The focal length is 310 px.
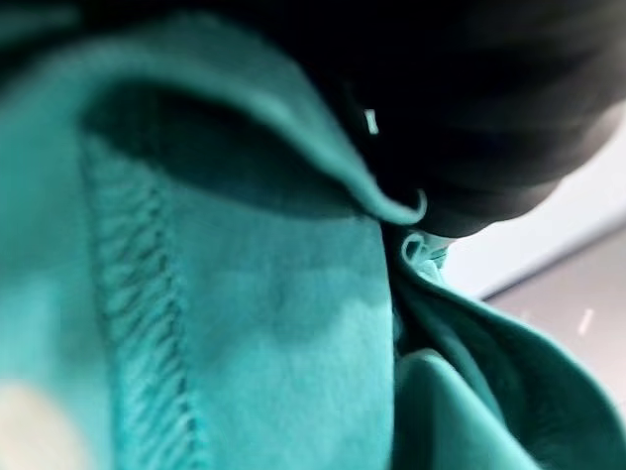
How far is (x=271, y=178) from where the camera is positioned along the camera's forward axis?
0.222 ft

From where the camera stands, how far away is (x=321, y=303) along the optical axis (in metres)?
0.067

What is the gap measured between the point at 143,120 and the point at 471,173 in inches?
2.88

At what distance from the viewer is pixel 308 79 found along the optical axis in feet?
0.216

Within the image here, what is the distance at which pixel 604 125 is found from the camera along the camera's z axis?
0.237 feet

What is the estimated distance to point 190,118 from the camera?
60mm

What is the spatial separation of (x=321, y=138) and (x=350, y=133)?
0.011m

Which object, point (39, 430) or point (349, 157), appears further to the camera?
point (349, 157)

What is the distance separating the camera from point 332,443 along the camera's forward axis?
6.0 cm

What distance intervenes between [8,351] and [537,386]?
100 millimetres

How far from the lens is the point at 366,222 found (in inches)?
2.99

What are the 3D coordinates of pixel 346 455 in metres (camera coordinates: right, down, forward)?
(0.007, 0.045, 0.060)

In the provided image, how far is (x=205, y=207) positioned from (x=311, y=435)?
4.9 centimetres

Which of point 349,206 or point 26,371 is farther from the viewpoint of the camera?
point 349,206

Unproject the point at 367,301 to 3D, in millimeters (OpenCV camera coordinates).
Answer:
(13, 15, 70)

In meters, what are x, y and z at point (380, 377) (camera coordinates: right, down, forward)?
(0.015, 0.031, 0.065)

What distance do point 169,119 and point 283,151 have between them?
0.87 inches

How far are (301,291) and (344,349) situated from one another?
0.051ft

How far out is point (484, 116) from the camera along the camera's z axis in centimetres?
6.7

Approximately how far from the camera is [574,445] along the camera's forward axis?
6.0cm
